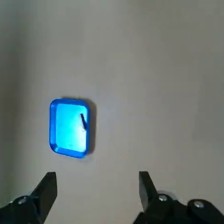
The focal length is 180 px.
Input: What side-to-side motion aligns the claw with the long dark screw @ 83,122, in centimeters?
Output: left by 4 centimeters
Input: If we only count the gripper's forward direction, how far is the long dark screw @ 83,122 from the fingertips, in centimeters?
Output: 18 centimeters
